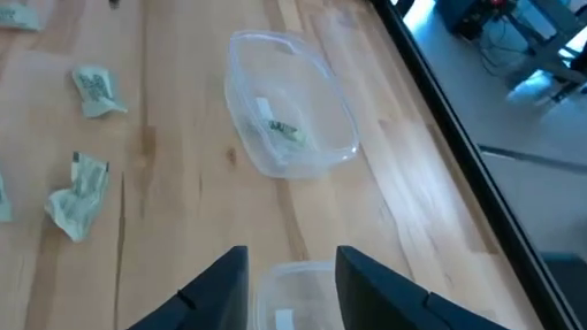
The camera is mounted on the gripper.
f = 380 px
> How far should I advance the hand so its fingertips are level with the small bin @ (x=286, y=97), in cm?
29 cm.
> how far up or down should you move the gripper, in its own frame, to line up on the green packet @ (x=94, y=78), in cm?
Up: 4 cm.
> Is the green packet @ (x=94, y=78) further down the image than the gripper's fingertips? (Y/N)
N.
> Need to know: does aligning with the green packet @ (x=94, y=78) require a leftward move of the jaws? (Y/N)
Y.
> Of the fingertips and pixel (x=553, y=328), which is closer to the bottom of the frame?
Pixel (x=553, y=328).
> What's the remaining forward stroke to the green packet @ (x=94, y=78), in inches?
9 in.
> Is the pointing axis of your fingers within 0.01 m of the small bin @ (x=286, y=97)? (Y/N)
N.
